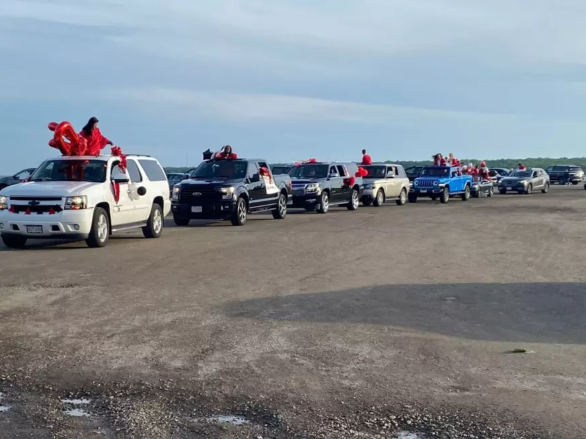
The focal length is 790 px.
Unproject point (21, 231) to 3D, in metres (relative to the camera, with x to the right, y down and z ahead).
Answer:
(-5.24, 0.23, 15.29)

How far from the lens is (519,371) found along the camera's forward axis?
6633 mm

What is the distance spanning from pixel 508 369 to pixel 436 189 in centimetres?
3079

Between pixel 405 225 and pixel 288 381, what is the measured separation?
52.8 ft

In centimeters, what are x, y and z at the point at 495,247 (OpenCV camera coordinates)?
(415, 57, 1624)

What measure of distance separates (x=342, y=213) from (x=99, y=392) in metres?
22.7

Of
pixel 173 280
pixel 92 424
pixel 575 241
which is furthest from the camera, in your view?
pixel 575 241

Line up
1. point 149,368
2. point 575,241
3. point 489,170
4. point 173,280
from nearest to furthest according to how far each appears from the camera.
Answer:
point 149,368 → point 173,280 → point 575,241 → point 489,170

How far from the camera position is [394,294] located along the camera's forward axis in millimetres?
10315

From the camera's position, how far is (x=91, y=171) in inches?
650

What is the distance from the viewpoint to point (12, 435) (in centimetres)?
491

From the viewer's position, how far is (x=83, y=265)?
13.0 meters

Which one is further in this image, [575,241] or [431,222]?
[431,222]

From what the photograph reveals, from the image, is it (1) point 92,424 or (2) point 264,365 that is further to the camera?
(2) point 264,365

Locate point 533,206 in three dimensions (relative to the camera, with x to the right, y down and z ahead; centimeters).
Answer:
(1015, -57, 3340)

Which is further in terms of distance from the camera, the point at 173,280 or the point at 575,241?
the point at 575,241

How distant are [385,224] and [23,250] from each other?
10.4m

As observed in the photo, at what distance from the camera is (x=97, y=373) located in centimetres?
640

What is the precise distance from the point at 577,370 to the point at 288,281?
208 inches

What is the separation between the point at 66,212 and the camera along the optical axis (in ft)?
49.7

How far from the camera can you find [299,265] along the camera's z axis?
13180 mm

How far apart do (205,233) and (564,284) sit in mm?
10269

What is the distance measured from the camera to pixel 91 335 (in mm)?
7781
